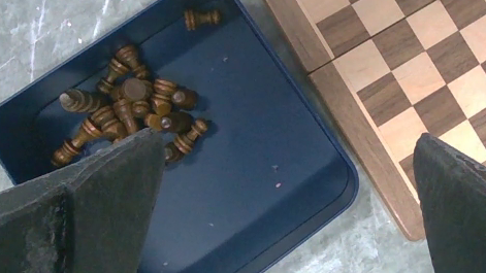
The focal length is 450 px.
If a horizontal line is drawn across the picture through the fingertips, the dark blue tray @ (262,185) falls below it.
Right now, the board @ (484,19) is 9.7 inches from the gripper tips.
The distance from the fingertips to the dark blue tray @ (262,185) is 7.9 inches.
